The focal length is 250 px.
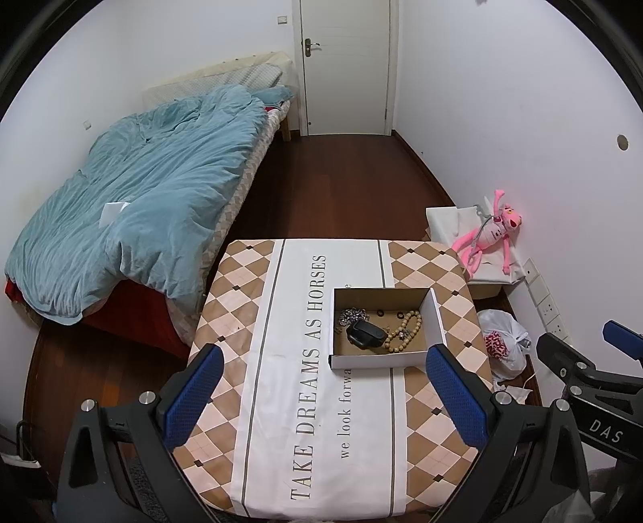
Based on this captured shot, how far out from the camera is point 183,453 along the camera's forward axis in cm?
28.4

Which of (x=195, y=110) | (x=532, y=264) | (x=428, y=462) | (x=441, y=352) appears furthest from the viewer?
(x=195, y=110)

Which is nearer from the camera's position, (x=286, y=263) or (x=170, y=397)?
(x=170, y=397)

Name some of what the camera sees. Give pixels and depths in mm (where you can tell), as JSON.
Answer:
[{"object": "silver chain", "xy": [351, 315]}, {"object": "blue duvet", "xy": [140, 209], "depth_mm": 445}, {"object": "patterned cloth", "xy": [281, 362], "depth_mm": 404}, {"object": "closed door", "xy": [345, 64], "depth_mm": 1654}, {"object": "open cardboard box", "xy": [436, 317], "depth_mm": 373}, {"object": "wooden bead bracelet", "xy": [404, 331]}]

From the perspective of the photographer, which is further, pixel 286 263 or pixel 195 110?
pixel 195 110

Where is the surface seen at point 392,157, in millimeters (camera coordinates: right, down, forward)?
(603, -1004, 1915)

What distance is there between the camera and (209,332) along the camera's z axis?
1.444ft

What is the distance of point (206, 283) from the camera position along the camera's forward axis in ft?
1.983

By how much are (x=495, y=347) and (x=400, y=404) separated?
55.2cm

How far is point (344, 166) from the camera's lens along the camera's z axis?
5.841ft

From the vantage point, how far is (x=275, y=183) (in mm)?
1642

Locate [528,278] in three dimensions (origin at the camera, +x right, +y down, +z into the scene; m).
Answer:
(0.816, 0.020, 0.727)

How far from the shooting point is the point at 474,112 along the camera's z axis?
2.898 ft

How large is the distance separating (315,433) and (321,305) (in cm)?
24.0

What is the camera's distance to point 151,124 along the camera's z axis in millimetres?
1327

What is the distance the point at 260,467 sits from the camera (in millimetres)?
285

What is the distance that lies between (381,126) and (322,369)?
99.25 inches

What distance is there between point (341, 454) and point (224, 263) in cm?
46.9
